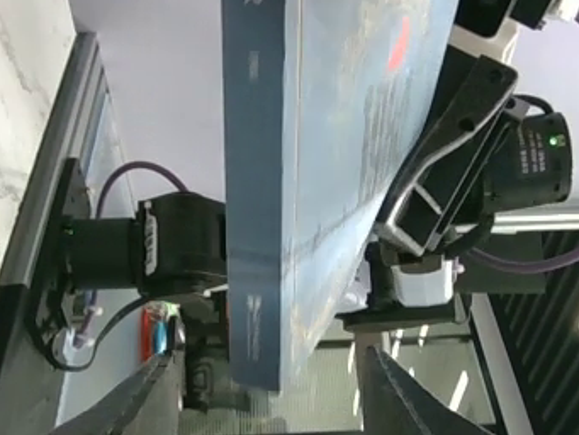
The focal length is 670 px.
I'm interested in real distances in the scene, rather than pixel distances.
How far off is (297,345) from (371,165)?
68 millimetres

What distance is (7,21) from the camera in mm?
492

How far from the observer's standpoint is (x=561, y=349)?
4.20m

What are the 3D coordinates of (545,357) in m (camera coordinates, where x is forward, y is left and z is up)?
(4.214, -1.642, -0.899)

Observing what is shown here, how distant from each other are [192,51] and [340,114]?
652mm

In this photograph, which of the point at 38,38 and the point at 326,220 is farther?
the point at 38,38

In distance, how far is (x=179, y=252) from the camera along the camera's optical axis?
52.8 centimetres

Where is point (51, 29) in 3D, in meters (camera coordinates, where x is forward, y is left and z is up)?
(0.601, 0.211, 0.166)

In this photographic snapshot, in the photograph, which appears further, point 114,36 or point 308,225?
point 114,36

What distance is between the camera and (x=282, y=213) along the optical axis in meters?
0.16

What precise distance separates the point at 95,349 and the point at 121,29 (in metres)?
0.36

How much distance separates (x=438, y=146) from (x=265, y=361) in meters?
0.16

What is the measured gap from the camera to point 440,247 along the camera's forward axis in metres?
0.46

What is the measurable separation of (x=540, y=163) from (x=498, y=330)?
474.1cm

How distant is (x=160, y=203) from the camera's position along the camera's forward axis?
553 mm

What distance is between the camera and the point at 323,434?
167.47 inches

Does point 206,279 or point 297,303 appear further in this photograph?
point 206,279

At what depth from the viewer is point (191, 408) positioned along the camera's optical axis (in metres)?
4.16

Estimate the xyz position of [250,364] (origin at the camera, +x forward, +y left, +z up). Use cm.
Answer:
(17.8, 1.1, -4.0)

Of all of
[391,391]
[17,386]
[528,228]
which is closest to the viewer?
[391,391]

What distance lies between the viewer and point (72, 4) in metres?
0.74

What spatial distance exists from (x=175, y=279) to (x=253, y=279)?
14.70 inches

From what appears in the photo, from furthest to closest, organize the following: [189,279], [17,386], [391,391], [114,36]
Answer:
[114,36] → [189,279] → [17,386] → [391,391]
